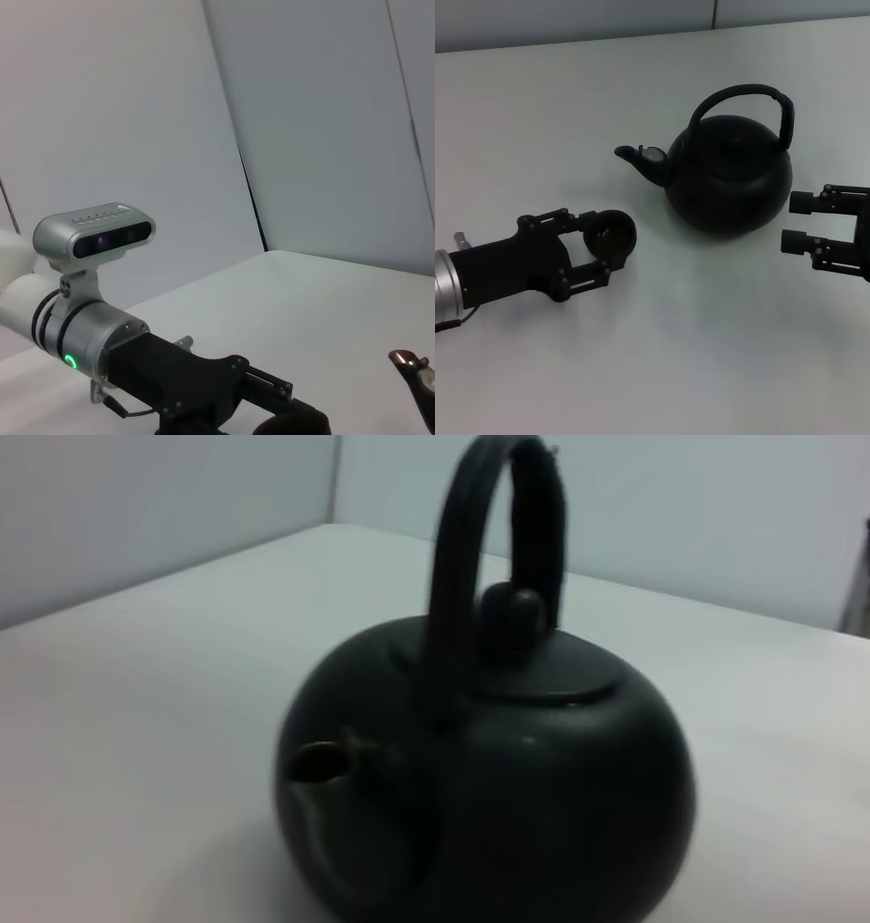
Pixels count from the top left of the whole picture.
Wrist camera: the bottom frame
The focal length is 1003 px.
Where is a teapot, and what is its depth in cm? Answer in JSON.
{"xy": [507, 801], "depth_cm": 26.7}
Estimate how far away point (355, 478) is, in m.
0.830
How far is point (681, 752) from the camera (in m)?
0.302
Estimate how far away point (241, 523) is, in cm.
72.1
